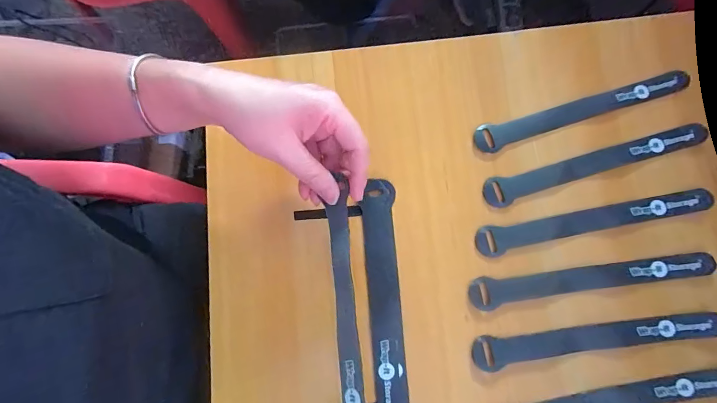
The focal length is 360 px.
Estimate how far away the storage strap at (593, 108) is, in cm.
32.9
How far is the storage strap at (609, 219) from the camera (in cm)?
31.3
